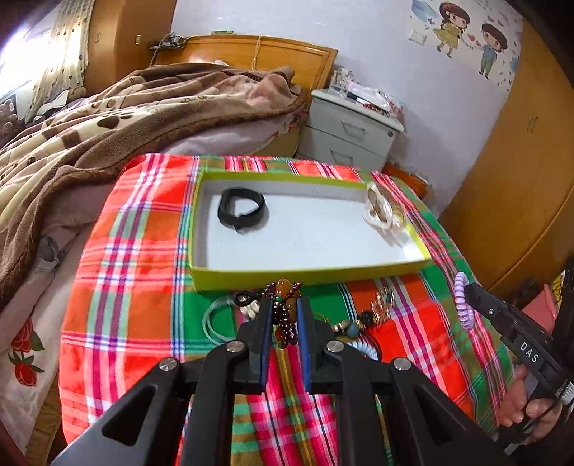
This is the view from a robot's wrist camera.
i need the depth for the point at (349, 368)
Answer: Roughly 7 cm.
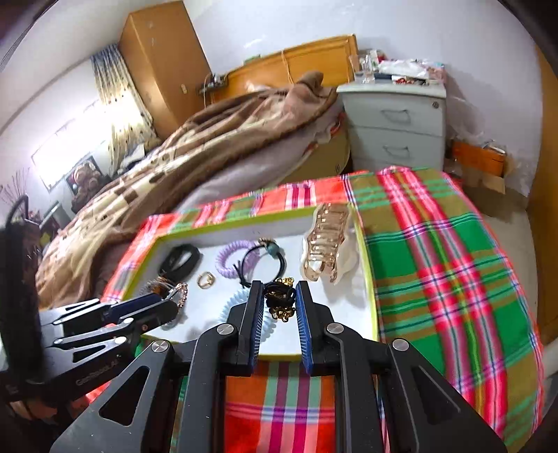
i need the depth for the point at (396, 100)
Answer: Roughly 53 cm.
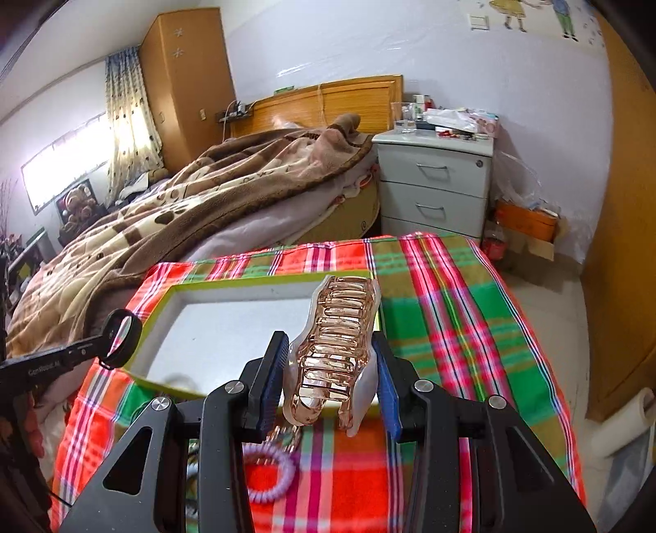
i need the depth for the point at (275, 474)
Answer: Roughly 15 cm.
